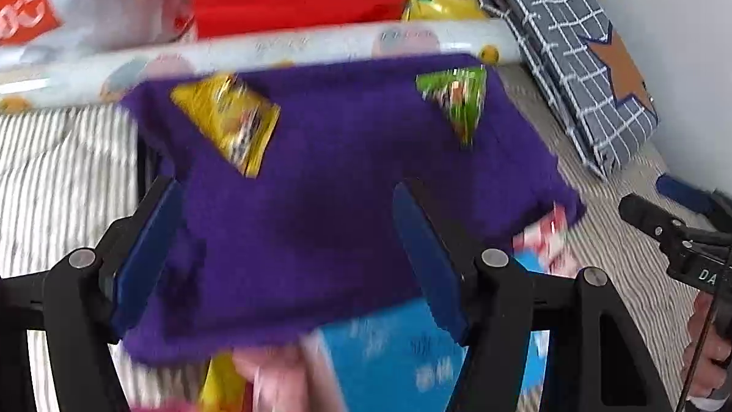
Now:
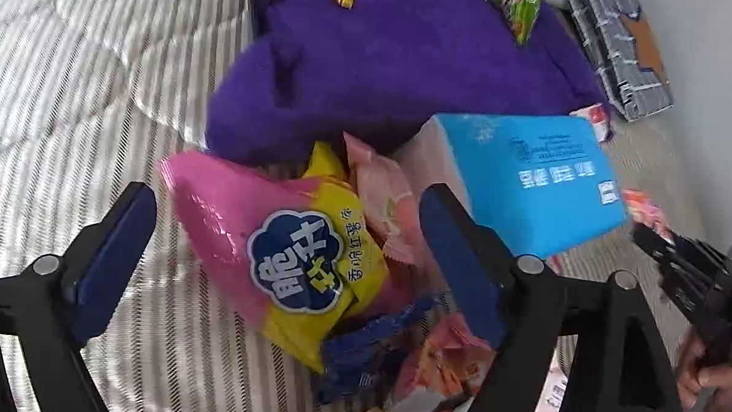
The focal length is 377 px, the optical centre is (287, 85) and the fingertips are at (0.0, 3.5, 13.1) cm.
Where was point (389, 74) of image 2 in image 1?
[306, 245]
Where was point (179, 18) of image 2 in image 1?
[90, 221]
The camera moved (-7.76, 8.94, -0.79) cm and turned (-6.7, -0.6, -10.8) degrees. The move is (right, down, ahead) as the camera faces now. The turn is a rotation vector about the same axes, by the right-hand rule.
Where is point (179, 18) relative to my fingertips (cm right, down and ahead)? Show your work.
Match in image 1: (90, 221)
Lens distortion: too large to triangulate
Estimated depth ≈ 24.9 cm
Right of the camera ≈ -7.4 cm
Down from the camera ≈ -4.6 cm
From the fingertips = (right, down, depth) − fingertips = (-7.4, -4.6, 24.9) − (0.0, 3.5, 13.1) = (-7.4, -8.1, 11.8) cm
Between the fingers? no
